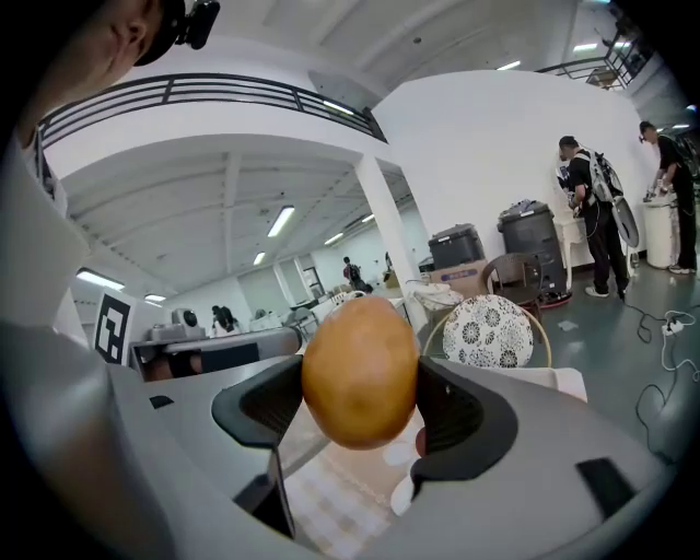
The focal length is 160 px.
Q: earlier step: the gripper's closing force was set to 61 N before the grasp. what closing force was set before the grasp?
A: 61 N
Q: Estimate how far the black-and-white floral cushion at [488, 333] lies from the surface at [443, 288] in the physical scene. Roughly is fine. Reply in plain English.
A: The vector from the surface at [443, 288] to the black-and-white floral cushion at [488, 333] has a length of 0.8 m.
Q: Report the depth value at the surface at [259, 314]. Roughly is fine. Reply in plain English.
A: The surface at [259, 314] is at a depth of 5.0 m.
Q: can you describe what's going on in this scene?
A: a gripper is holding up a smooth, rounded object over a checked cloth in a big white indoor space. several people are working in the background, some wearing backpacks. there are cables on the green floor and a railing along an upper level.
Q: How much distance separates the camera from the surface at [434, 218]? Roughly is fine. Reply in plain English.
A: The surface at [434, 218] sits 2.3 m from the camera.
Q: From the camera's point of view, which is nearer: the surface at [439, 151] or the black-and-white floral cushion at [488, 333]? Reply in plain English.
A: Weighing the surface at [439, 151] against the black-and-white floral cushion at [488, 333] for camera distance, the nearer is the black-and-white floral cushion at [488, 333].
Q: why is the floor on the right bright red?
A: it isn't red, it's a dull green
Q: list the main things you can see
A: gripper, round orange-brown object, floral cushion, people, dark bins, cables, railing
